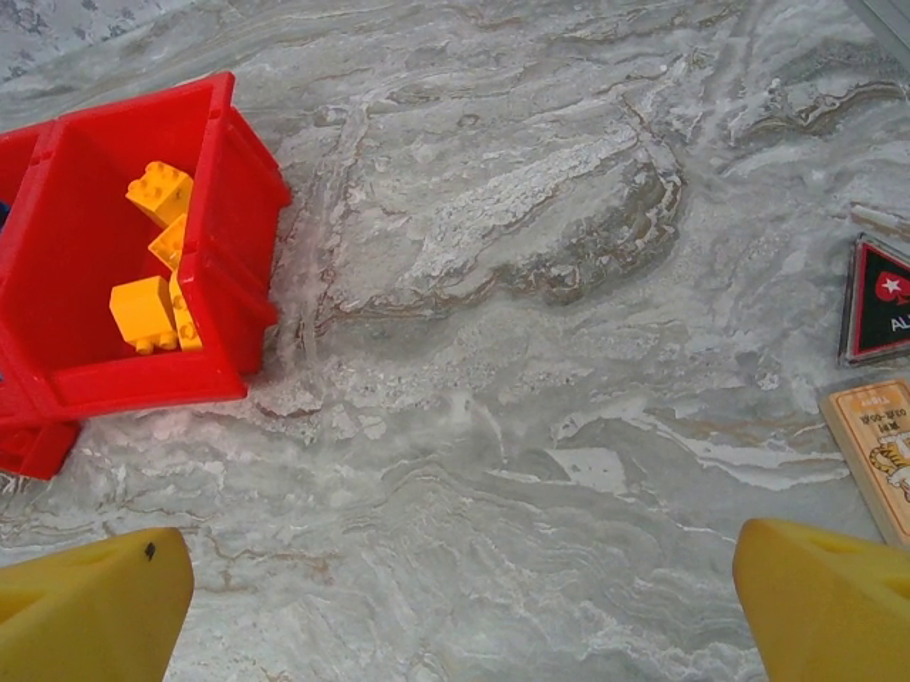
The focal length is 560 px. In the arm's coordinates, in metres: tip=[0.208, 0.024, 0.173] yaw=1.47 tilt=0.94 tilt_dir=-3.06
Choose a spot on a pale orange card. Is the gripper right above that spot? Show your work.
Pale orange card: at (879, 448)
Where the gripper would land: (559, 592)
Gap right in the image ~ 0.130 m
Gap up in the image ~ 0.046 m
Image right, in the arm's axes = (cos(yaw), sin(yaw)) = (cos(1.47), sin(1.47)) = (0.101, 0.995)
Image up, in the arm's axes = (-sin(yaw), cos(yaw)) = (-0.995, 0.101)
Move = gap right * image right + gap up * image up = 0.130 * (0.101, 0.995) + 0.046 * (-0.995, 0.101) = (-0.033, 0.134) m
Goal = tip + move = (0.208, 0.024) + (-0.033, 0.134) = (0.175, 0.158) m
Distance to move = sqrt((-0.033)**2 + 0.134**2) = 0.138 m
Lined up (within 0.02 m)? 0.138 >= 0.02, so no
